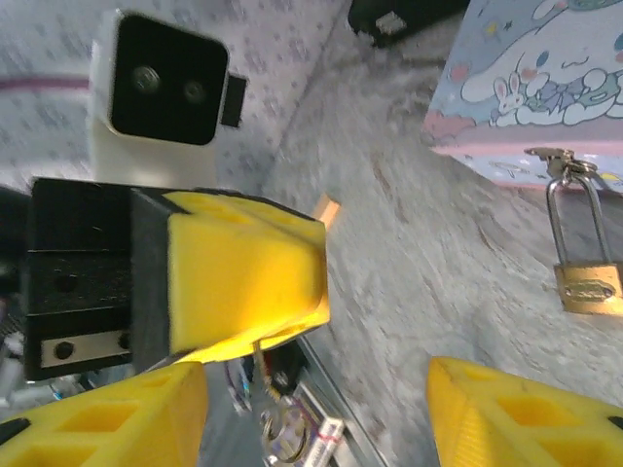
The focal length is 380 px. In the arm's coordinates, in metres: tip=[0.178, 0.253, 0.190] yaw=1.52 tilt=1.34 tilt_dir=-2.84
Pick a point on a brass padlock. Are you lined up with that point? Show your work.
Brass padlock: pixel (589, 283)
Going straight down, the gripper lands at: (317, 377)
Error right in the picture: about 0.022 m
Error up in the picture: about 0.069 m
Picture right, in the arm's axes = (cos(yaw), sin(yaw)) = (cos(1.52), sin(1.52)) = (0.051, 0.999)
Picture up, in the arm's axes = (-sin(yaw), cos(yaw)) = (-0.999, 0.051)
Move = error right * picture right + error up * picture up = 0.022 * (0.051, 0.999) + 0.069 * (-0.999, 0.051) = (-0.068, 0.025) m
Target = tip + move = (0.178, 0.253) + (-0.068, 0.025) = (0.110, 0.278) m
Length of the move = sqrt((-0.068)^2 + 0.025^2) = 0.072 m
Lined up (within 0.02 m)? 0.072 >= 0.02, so no
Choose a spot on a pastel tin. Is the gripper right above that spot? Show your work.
Pastel tin: pixel (531, 89)
Going straight down, the gripper lands at: (317, 377)
Error right in the picture: about 0.058 m
Error up in the picture: about 0.143 m
Picture right, in the arm's axes = (cos(yaw), sin(yaw)) = (cos(1.52), sin(1.52)) = (0.051, 0.999)
Picture up, in the arm's axes = (-sin(yaw), cos(yaw)) = (-0.999, 0.051)
Move = error right * picture right + error up * picture up = 0.058 * (0.051, 0.999) + 0.143 * (-0.999, 0.051) = (-0.140, 0.065) m
Target = tip + move = (0.178, 0.253) + (-0.140, 0.065) = (0.038, 0.318) m
Length of the move = sqrt((-0.140)^2 + 0.065^2) = 0.154 m
Lined up (within 0.02 m)? 0.154 >= 0.02, so no
